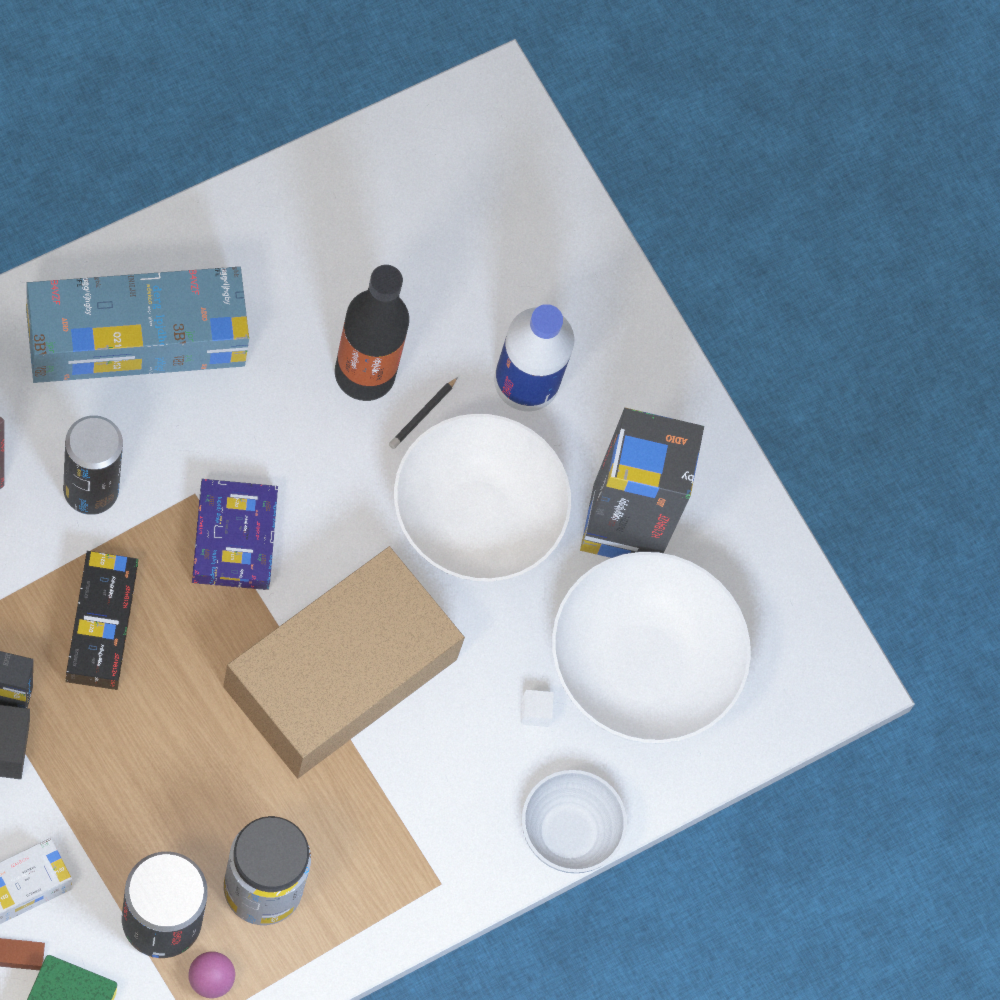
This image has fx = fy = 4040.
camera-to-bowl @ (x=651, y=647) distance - 13 ft
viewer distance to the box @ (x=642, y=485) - 12 ft
